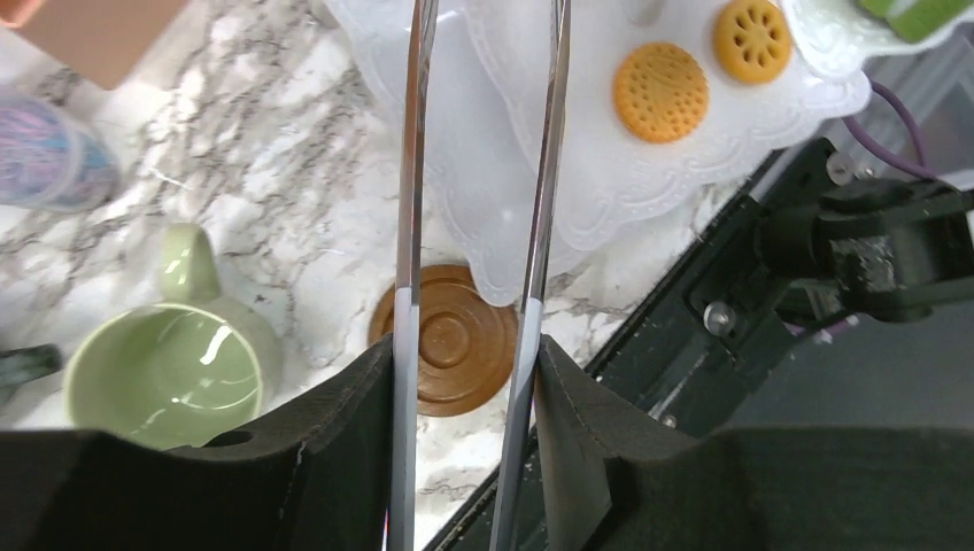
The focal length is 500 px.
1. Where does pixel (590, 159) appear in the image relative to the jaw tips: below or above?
Above
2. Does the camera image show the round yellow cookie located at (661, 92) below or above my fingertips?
Above
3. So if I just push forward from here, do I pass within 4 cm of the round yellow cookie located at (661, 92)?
No
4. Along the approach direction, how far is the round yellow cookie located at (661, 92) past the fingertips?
14.0 cm
